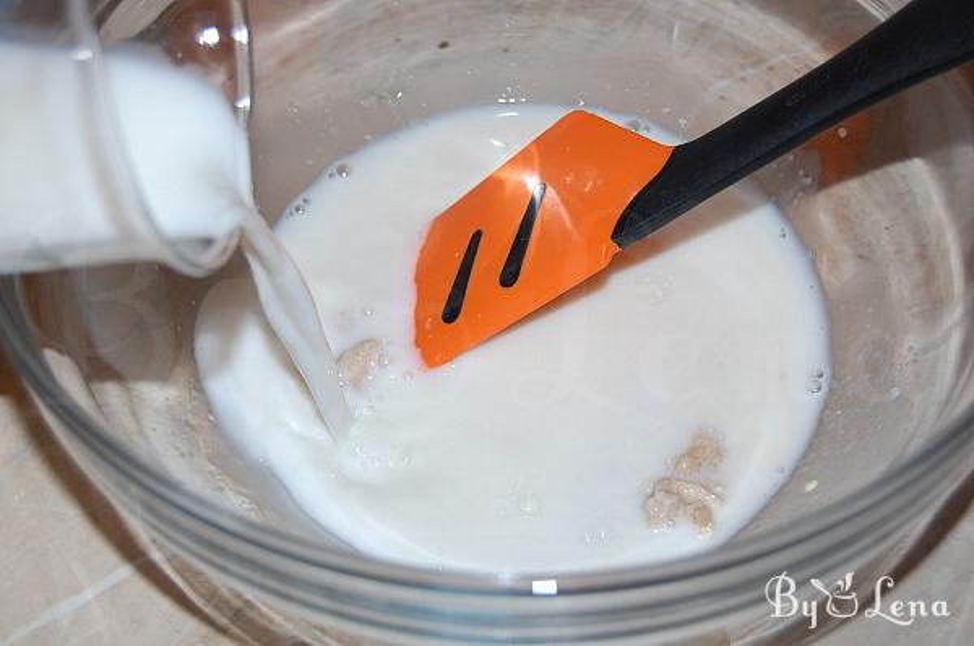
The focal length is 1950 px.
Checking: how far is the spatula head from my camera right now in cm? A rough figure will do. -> Its depth is about 48 cm.
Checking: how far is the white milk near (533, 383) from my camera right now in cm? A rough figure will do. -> Its depth is about 46 cm.
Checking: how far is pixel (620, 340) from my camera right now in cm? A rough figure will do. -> Its depth is about 47 cm.
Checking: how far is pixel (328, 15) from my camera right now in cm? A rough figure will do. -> Its depth is about 51 cm.
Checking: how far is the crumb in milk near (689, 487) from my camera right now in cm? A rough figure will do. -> Its depth is about 44 cm.
